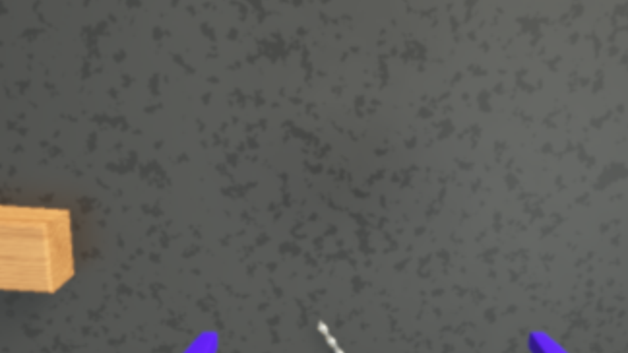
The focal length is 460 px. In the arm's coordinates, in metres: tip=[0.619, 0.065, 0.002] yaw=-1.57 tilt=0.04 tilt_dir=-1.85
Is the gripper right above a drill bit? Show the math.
Drill bit: pixel (332, 344)
Going straight down, the gripper lands at: (357, 249)
Offset right in the image ≈ -0.013 m
Offset up in the image ≈ -0.053 m
Image right, in the arm's axes = (cos(yaw), sin(yaw)) = (cos(-1.57), sin(-1.57)) = (0.001, -1.000)
Image up, in the arm's axes = (-sin(yaw), cos(yaw)) = (1.000, 0.001)
Move = offset right × image right + offset up × image up = -0.013 × (0.001, -1.000) + (-0.053) × (1.000, 0.001) = (-0.053, 0.013) m
Target = tip + move = (0.619, 0.065) + (-0.053, 0.013) = (0.566, 0.078) m
Length of the move = √((-0.053)² + 0.013²) = 0.055 m
Lined up (within 0.02 m)? 0.055 ≥ 0.02, so no
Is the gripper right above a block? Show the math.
Block: pixel (4, 247)
Going straight down, the gripper lands at: (357, 249)
Offset right in the image ≈ -0.161 m
Offset up in the image ≈ 0.015 m
Image right, in the arm's axes = (cos(yaw), sin(yaw)) = (cos(-1.57), sin(-1.57)) = (0.001, -1.000)
Image up, in the arm's axes = (-sin(yaw), cos(yaw)) = (1.000, 0.001)
Move = offset right × image right + offset up × image up = -0.161 × (0.001, -1.000) + 0.015 × (1.000, 0.001) = (0.015, 0.161) m
Target = tip + move = (0.619, 0.065) + (0.015, 0.161) = (0.634, 0.226) m
Length of the move = √(0.015² + 0.161²) = 0.162 m
Lined up (within 0.02 m)? 0.162 ≥ 0.02, so no
